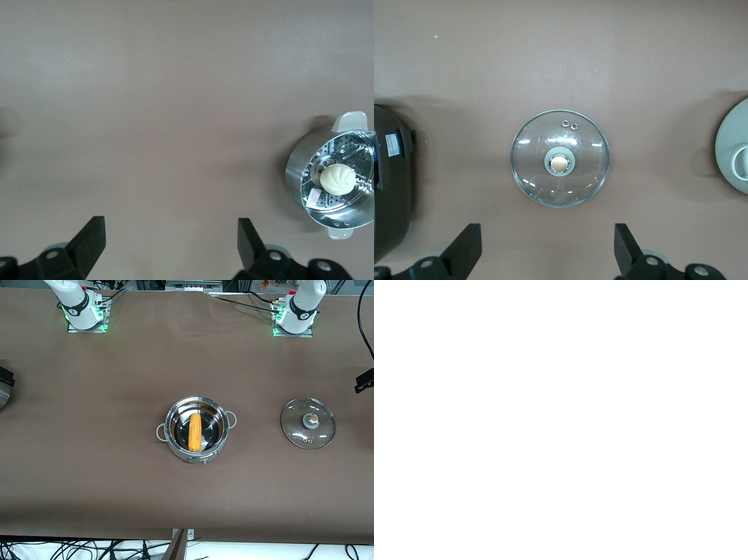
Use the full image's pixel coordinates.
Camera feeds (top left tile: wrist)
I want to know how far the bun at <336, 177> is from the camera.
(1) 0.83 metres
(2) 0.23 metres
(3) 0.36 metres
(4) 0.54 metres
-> (4)
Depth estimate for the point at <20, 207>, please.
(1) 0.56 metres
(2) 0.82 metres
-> (1)
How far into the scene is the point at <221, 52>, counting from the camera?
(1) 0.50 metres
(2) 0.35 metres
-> (1)
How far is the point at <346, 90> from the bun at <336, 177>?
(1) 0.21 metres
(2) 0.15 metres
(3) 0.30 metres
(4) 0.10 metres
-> (1)
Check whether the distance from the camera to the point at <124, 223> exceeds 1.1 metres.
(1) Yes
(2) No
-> (2)
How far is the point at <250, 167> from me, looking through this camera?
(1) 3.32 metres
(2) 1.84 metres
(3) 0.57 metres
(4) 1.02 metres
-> (3)
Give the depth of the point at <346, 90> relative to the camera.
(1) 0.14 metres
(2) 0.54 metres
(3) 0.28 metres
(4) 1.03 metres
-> (2)
